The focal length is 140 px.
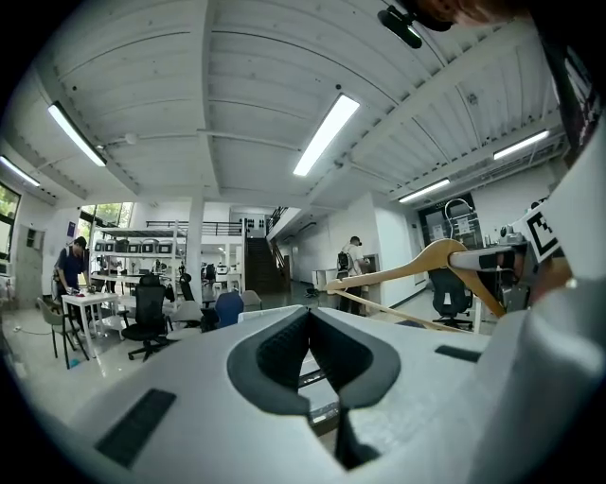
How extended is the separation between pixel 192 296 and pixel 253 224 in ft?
11.908

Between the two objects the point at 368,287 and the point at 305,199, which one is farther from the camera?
the point at 305,199

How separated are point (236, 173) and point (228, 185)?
0.497 meters

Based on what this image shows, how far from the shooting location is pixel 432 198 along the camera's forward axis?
2952mm

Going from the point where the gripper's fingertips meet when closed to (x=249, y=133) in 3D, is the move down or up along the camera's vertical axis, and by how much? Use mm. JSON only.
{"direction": "up", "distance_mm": 1344}

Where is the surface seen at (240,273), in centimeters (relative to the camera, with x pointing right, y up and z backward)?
(-186.3, -106.6, -401.9)

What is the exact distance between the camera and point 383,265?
274.7 cm

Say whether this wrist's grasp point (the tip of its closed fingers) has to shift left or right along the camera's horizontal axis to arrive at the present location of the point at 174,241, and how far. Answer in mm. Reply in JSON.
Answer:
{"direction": "left", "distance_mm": 1936}

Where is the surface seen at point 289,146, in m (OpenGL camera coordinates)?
(-0.171, 1.134, -1.571)

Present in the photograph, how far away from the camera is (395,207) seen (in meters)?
3.327

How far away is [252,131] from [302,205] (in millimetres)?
1998

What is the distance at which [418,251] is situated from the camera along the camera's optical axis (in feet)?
11.571

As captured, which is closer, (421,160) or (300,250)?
(421,160)

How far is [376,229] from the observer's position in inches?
113.47

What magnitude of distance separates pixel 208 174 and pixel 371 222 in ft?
10.658

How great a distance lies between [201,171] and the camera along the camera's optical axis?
6.564ft

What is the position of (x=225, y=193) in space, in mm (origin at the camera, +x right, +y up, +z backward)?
(-1556, 907, -2605)

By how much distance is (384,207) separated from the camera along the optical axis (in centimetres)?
311.6

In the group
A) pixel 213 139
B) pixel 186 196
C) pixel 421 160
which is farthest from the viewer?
pixel 186 196

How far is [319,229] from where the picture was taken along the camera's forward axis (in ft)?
15.770

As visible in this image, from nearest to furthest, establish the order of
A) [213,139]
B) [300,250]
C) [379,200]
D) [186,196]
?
[213,139] < [186,196] < [379,200] < [300,250]

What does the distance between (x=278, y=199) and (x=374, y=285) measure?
2.739 metres

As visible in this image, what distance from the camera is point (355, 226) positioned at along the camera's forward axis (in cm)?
342.0

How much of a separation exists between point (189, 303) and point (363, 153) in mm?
3090

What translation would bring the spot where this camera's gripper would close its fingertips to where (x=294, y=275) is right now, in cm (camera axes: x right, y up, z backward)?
(-36.5, -156.8, -594.6)

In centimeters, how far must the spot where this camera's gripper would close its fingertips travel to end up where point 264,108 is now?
180.2
